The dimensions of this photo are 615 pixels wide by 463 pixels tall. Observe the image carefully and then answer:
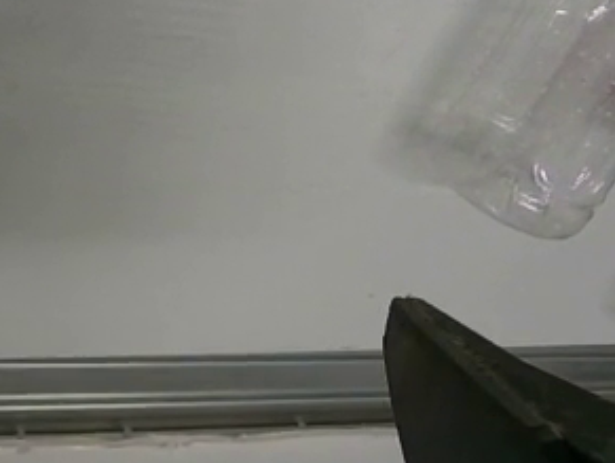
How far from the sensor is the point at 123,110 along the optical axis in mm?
287

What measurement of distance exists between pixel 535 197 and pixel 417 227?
0.264 feet

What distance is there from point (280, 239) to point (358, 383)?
11.7 cm

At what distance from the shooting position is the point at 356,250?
1.210ft

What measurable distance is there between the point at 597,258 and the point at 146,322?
0.721ft

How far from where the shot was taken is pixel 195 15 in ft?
0.899

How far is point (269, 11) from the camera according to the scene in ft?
0.925

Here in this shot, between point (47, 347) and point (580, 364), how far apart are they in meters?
0.291

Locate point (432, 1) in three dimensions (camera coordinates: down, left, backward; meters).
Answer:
(-0.081, -0.043, -0.301)

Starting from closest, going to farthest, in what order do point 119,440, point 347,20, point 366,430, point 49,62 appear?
point 49,62 → point 347,20 → point 119,440 → point 366,430

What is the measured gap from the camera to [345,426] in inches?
17.95

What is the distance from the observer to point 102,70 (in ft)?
0.901

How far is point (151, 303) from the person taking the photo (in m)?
0.350

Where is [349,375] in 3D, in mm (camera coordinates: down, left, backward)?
(72, -20, -426)

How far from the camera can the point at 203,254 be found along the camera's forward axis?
343 mm

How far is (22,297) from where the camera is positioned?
0.325 metres

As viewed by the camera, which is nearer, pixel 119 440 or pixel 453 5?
pixel 453 5

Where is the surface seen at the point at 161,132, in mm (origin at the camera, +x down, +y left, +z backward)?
(-36, 53, -298)

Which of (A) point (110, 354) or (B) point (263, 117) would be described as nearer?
(B) point (263, 117)

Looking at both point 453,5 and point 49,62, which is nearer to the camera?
point 49,62

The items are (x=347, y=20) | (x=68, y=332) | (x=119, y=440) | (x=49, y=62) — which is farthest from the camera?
(x=119, y=440)

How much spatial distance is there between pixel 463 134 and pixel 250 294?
112 millimetres

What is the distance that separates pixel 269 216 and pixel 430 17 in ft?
0.322
